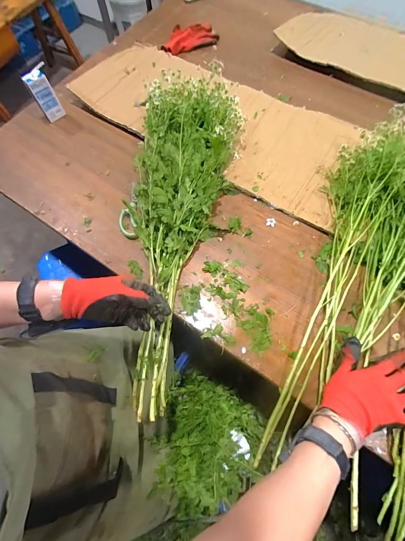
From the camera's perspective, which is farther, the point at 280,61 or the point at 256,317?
the point at 280,61

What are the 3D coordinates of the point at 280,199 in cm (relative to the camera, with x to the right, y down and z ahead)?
(18.4, -16.8, 62.6)

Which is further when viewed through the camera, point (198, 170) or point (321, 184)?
point (321, 184)

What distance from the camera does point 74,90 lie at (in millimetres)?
808

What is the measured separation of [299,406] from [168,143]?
60.8cm

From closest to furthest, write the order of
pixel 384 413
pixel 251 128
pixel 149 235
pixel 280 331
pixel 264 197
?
pixel 384 413 → pixel 280 331 → pixel 149 235 → pixel 264 197 → pixel 251 128

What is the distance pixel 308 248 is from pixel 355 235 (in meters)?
0.10

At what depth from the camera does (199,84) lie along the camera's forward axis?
67.2cm

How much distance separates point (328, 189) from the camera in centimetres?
62.4

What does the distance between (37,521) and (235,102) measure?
850 mm

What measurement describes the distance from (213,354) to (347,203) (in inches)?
19.76

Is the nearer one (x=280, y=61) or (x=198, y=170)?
(x=198, y=170)

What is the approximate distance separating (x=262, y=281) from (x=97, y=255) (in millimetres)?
383

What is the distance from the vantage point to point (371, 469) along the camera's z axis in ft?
3.23

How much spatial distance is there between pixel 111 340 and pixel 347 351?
48.8cm

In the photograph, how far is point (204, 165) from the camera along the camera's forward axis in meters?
0.58

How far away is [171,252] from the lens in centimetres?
54.7

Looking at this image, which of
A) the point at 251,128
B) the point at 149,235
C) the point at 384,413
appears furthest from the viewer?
the point at 251,128

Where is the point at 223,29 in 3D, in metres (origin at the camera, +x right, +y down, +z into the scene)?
(0.073, -0.836, 0.919)

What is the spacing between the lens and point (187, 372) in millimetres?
813

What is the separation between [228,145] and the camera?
0.65 m

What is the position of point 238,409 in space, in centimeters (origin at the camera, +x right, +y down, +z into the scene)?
(10.1, 38.5, 73.5)

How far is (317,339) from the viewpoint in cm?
48.7
